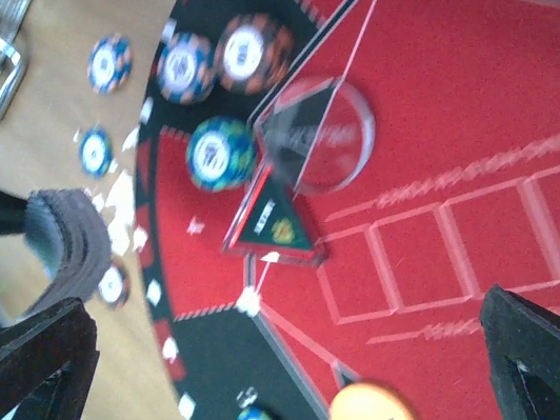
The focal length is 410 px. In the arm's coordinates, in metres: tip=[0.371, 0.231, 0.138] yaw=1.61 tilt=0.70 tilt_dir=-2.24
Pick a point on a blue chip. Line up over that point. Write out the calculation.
Blue chip: pixel (94, 148)
Spot straight below the gripper: (424, 235)
Gap right in the image ≈ -0.260 m
Gap up in the image ≈ 0.049 m
Image right, in the arm's axes = (cos(yaw), sin(yaw)) = (cos(1.61), sin(1.61)) = (-0.039, 0.999)
Image up, in the arm's axes = (-sin(yaw), cos(yaw)) = (-0.999, -0.039)
Move = gap right × image right + gap up × image up = -0.260 × (-0.039, 0.999) + 0.049 × (-0.999, -0.039) = (-0.039, -0.262) m
New position = tip + move = (0.371, 0.231) + (-0.039, -0.262) = (0.332, -0.031) m
Distance to move = √((-0.039)² + (-0.262)²) = 0.265 m
Lined up before the move (within 0.02 m)? 0.265 ≥ 0.02, so no
